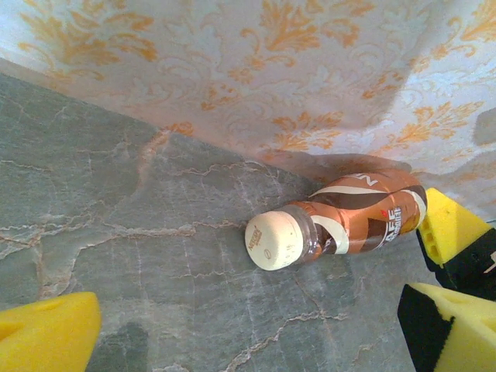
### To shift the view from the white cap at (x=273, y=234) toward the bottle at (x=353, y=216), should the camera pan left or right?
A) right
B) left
A)

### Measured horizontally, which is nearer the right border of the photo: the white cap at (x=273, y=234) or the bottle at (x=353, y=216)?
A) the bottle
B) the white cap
A)

